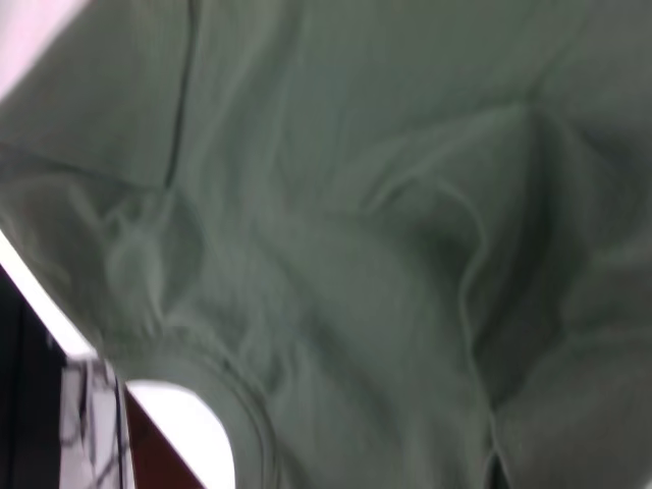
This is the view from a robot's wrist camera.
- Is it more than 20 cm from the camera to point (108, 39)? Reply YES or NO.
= YES
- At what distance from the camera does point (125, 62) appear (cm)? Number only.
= 48.0
